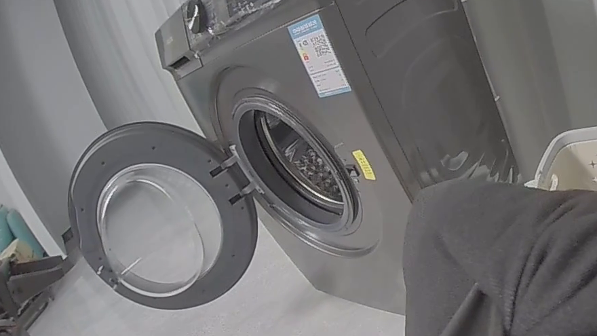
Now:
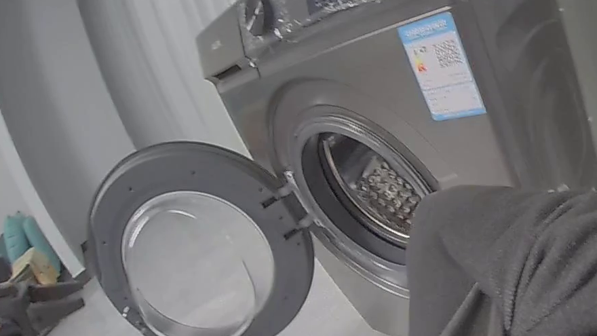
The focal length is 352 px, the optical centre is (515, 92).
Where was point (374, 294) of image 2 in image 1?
[311, 254]
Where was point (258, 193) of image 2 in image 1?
[207, 164]
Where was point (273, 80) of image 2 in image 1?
[212, 68]
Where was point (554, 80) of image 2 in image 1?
[443, 63]
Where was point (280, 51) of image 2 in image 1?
[214, 45]
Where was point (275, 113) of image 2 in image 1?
[217, 96]
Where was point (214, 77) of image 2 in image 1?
[170, 67]
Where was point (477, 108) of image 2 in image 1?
[345, 87]
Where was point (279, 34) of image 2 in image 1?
[212, 32]
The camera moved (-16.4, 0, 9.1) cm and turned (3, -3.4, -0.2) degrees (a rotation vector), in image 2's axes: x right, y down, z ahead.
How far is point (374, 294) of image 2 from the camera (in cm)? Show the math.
Match in image 1: (311, 254)
Lens distortion: too large to triangulate
Depth: about 68.0 cm
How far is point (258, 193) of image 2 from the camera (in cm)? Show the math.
Match in image 1: (207, 164)
Lens distortion: too large to triangulate
Depth: about 55.5 cm
